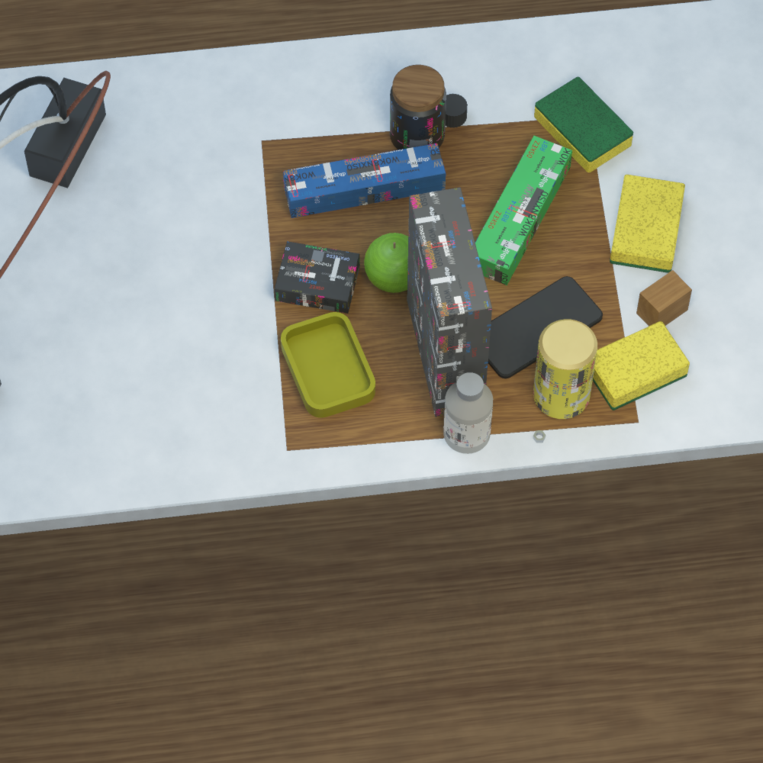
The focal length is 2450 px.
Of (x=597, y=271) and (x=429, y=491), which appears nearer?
(x=597, y=271)

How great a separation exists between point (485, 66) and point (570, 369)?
0.53 m

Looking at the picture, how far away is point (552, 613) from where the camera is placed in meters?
3.57

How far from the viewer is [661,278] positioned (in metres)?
2.88

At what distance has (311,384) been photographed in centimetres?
285.7

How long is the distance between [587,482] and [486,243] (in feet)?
2.79

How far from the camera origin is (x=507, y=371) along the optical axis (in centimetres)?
286.1

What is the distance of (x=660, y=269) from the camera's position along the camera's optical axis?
115.54 inches

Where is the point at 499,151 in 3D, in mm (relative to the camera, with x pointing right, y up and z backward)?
(146, 284, -3027)

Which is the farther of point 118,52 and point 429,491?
point 118,52

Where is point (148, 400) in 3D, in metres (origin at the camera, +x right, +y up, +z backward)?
(-0.271, -0.023, -2.850)

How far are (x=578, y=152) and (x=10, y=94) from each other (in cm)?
70.5

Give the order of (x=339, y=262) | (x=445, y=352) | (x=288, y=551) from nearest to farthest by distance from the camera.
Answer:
1. (x=445, y=352)
2. (x=339, y=262)
3. (x=288, y=551)

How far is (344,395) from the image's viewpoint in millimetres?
2850

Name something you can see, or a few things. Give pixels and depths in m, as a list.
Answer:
- jar (417,107): 2.934 m
- can (565,368): 2.735 m

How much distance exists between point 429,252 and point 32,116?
64.0 cm

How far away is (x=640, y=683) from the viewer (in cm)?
351.9

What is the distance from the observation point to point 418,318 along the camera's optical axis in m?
2.83
